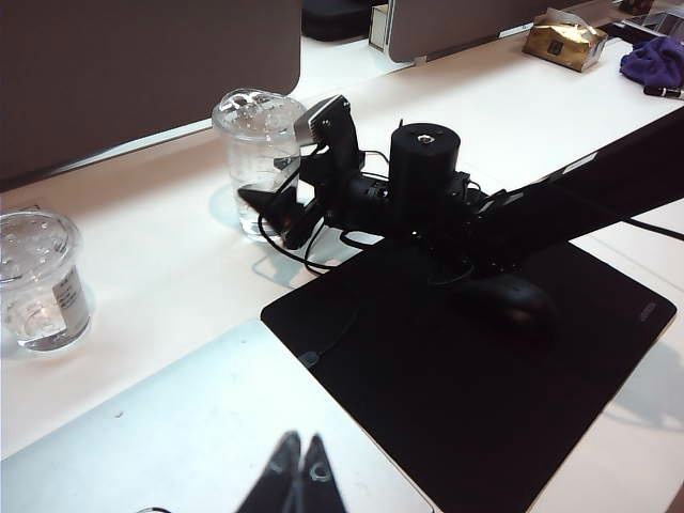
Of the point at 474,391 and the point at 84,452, the point at 474,391 is lower.
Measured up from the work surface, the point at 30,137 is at 2.6 inches.
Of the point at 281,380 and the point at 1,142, the point at 281,380 is lower.
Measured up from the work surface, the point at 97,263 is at 0.0 inches.
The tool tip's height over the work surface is 11.5 inches.
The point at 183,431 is 0.8 inches above the work surface.
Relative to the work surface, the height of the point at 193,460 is 0.7 inches.
